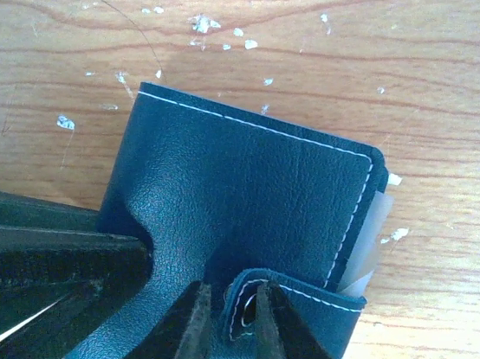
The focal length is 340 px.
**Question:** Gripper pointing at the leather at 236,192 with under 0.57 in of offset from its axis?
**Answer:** No.

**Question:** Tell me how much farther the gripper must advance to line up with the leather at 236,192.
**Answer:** 11 mm.

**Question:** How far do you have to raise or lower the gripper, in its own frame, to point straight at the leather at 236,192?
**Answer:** Up by 27 mm.

